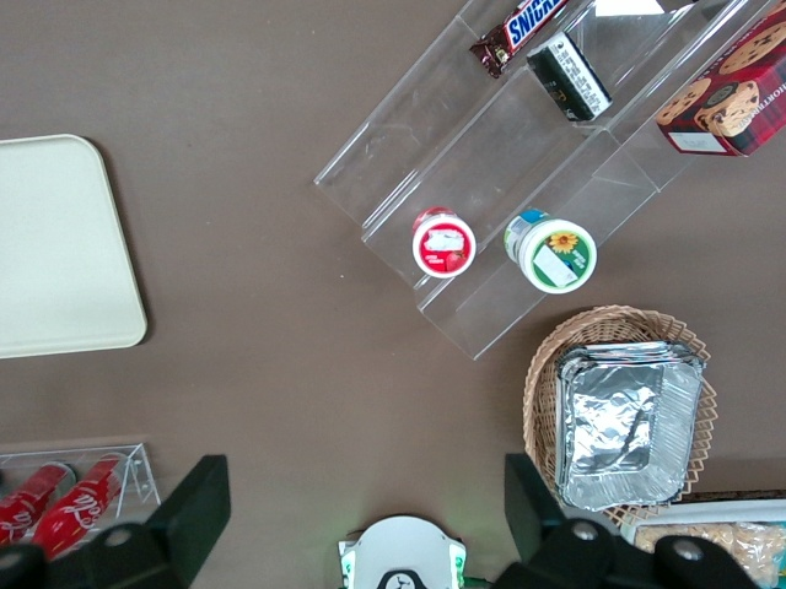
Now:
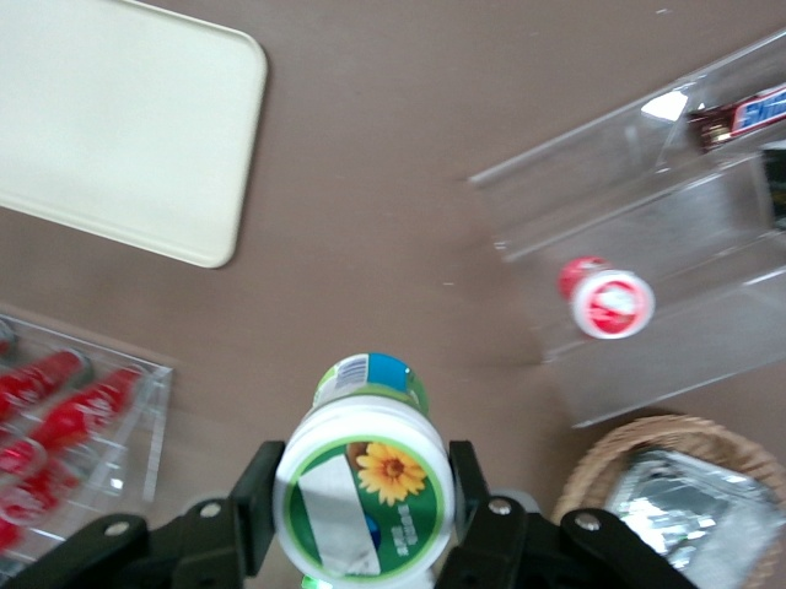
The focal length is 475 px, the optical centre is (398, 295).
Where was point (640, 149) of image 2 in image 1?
[446, 93]
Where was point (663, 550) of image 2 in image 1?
[626, 431]
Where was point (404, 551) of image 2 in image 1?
moved
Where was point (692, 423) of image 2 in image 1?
[599, 313]
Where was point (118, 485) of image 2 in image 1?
hidden
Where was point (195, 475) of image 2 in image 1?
hidden
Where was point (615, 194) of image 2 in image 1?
[447, 140]
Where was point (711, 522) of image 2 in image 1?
[649, 392]
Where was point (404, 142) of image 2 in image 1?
[247, 171]
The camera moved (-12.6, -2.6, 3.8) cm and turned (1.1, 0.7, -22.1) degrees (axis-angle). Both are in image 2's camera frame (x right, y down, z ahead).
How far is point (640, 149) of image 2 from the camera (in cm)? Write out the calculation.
Same point in image 1: (446, 93)
Lens distortion: small
With the camera's turn undone = (446, 93) rotated by (-1.1, -0.7, 22.1) degrees = (510, 135)
Parallax in x = 510 - 640 = -130 px
Pixels from centre = 510 - 398 = 112 px
Depth = (focal length × move right - pixels from centre × move ahead) / parallax = (475 × (-12.6) - 112 × 3.8) / (-130) = (-5985 - 425.6) / (-130) = -6410.6 / (-130) = 49.3 cm
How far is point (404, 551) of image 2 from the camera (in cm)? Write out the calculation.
Same point in image 1: it moved, so can't triangulate
Depth by eye ≈ 13.9 cm
